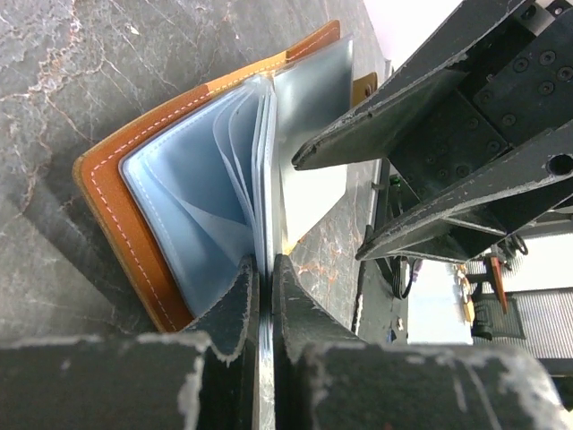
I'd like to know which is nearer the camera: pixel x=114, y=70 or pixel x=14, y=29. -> Pixel x=14, y=29.
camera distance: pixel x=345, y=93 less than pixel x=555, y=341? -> Yep.
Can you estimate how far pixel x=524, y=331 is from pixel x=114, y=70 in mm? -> 4497 mm.
